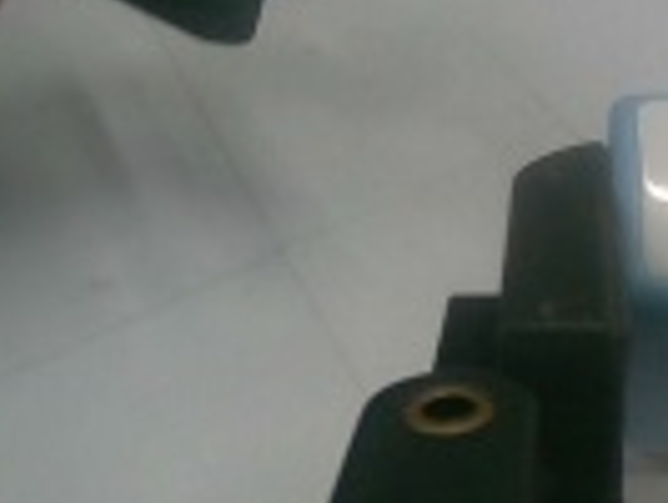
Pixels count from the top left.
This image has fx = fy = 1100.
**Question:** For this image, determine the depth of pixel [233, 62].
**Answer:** 40.1 centimeters

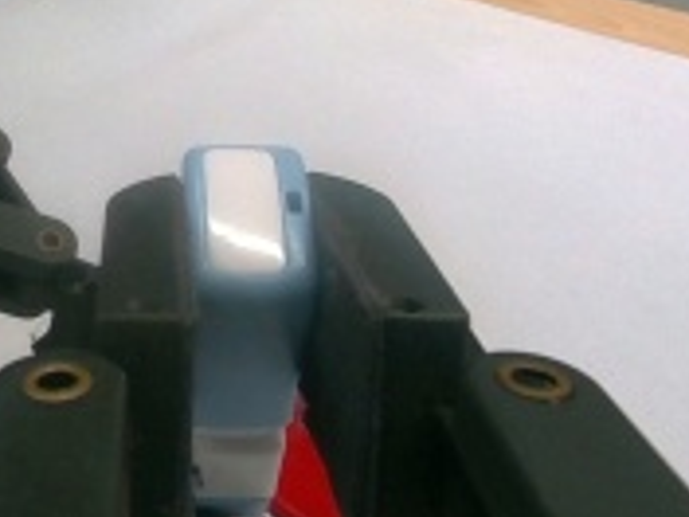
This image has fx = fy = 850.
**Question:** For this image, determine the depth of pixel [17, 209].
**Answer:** 13.8 centimeters

